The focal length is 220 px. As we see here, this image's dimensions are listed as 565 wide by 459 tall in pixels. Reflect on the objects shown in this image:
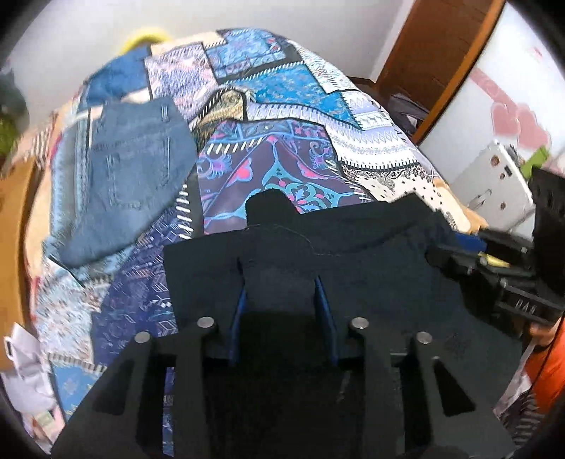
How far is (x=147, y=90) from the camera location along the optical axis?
347 millimetres

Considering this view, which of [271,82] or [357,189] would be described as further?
[271,82]

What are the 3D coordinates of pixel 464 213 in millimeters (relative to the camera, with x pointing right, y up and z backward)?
(377, 30, -337)

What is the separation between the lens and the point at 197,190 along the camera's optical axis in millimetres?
203

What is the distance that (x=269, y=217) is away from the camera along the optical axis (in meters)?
0.170

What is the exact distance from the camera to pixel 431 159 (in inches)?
45.21

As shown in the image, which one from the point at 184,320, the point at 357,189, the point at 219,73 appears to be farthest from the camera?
the point at 219,73

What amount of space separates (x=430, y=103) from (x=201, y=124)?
6.681 ft

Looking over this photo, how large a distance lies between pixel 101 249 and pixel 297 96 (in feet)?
1.274

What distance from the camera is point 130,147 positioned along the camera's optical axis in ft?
0.930

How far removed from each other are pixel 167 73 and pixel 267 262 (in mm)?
528

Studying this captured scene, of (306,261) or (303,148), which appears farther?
(303,148)

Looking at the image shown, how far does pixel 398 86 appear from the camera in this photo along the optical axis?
158.9 centimetres

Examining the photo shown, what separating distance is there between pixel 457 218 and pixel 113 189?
60.4 cm

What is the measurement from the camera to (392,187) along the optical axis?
1.126 ft

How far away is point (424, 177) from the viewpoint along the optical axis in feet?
1.161

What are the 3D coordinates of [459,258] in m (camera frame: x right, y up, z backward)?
(0.133, -0.023, -0.124)

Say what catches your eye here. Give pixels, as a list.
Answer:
- wooden door (441, 53)
- bedspread (283, 88)
